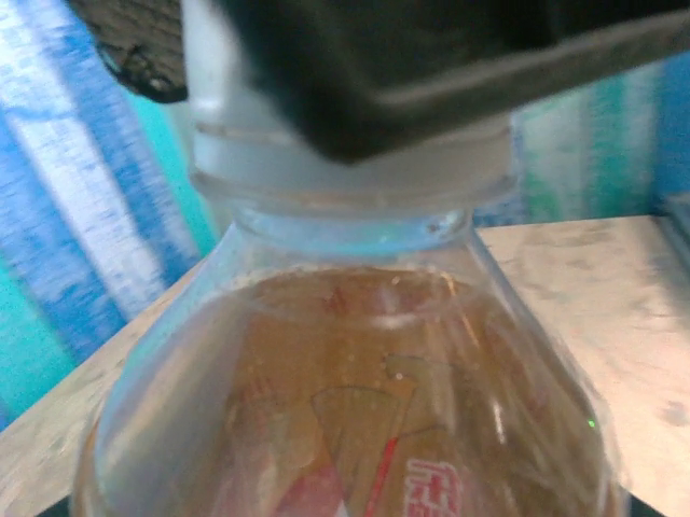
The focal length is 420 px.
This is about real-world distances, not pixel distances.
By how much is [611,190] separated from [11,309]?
80.6cm

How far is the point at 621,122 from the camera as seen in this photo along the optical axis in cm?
55.0

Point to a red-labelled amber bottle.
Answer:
[345,409]

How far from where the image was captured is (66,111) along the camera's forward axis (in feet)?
1.909

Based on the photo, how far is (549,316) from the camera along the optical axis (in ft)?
1.376

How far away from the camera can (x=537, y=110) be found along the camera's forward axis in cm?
57.3

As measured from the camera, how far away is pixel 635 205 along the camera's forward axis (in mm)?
597

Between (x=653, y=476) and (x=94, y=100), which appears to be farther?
(x=94, y=100)

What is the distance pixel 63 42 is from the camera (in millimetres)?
583

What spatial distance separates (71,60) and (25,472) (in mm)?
531

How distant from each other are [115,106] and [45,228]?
0.753 ft

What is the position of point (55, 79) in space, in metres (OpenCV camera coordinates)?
(-0.400, -0.247, 0.571)

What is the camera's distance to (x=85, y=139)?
0.605 metres

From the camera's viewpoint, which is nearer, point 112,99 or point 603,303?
point 603,303

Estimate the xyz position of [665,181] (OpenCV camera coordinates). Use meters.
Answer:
(0.438, -0.107, 0.571)

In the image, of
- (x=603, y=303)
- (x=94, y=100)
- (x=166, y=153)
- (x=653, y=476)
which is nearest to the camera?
(x=653, y=476)

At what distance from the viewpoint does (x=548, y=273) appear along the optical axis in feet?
1.588

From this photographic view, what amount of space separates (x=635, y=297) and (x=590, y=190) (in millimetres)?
248
